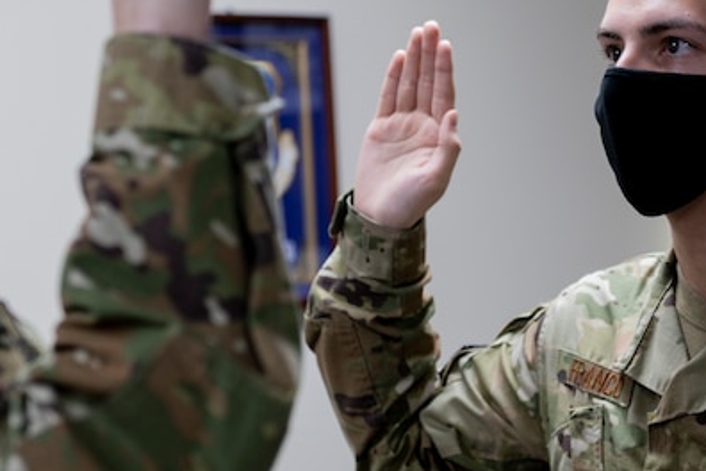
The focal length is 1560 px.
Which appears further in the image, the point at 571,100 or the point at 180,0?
the point at 571,100

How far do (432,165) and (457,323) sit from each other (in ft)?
6.31

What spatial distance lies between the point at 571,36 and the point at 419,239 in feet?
7.32

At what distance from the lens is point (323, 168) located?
3.41 m

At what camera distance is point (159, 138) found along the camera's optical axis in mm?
915

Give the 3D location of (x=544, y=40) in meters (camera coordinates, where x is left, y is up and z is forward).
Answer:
(-0.47, 0.48, 3.82)

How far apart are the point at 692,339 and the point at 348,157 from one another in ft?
5.95

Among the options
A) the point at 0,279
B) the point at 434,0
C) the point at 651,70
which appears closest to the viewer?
the point at 651,70

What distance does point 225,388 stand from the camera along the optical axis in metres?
0.90

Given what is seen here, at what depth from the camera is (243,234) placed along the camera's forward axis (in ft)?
3.07

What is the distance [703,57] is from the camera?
1.71m

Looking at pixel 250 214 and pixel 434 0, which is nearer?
pixel 250 214

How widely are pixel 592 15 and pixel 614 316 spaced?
2.22 m

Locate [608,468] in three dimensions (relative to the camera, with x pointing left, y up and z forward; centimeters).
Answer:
(-28, -26, 171)

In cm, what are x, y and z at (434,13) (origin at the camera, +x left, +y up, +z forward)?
(-19, 52, 363)

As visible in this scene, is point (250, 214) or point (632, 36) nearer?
point (250, 214)

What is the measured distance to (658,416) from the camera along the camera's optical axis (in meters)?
1.67

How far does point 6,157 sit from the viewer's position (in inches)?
118

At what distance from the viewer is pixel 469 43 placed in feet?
12.1

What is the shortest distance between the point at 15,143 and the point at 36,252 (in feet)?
0.70

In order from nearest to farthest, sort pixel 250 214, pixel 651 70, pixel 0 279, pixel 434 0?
1. pixel 250 214
2. pixel 651 70
3. pixel 0 279
4. pixel 434 0

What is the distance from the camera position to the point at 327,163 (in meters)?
3.41

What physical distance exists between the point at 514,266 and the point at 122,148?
9.47 ft
